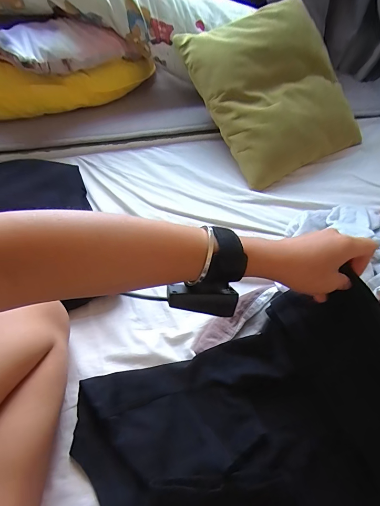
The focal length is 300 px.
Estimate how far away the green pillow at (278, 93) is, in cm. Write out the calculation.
Opposite edges: (235, 19), (306, 166)
Physical size ≈ 40.8 cm
Size in pixels = √((306 − 235)² + (166 − 19)²) = 163 px
Distance = focal length × physical size / size in pixels = 300 × 40.8 / 163 = 75.1 cm
